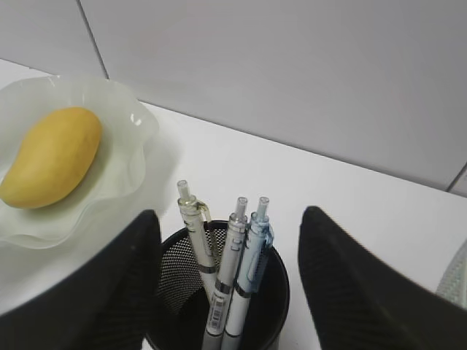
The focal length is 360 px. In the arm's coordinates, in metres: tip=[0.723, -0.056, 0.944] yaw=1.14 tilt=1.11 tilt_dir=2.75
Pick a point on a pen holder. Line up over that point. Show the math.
Pen holder: at (180, 313)
Where the gripper would land: (245, 326)
Offset right in the image ≈ -0.049 m
Offset up in the image ≈ 0.025 m
Image right, in the arm's axes = (cos(yaw), sin(yaw)) = (cos(1.14), sin(1.14)) = (0.418, 0.909)
Image up, in the arm's axes = (-sin(yaw), cos(yaw)) = (-0.909, 0.418)
Move = offset right × image right + offset up × image up = -0.049 × (0.418, 0.909) + 0.025 × (-0.909, 0.418) = (-0.043, -0.034) m
Goal = tip + move = (0.723, -0.056) + (-0.043, -0.034) = (0.680, -0.090) m
Distance to move = √((-0.043)² + (-0.034)²) = 0.055 m
Lined up before the move (within 0.02 m)? 0.055 ≥ 0.02, so no
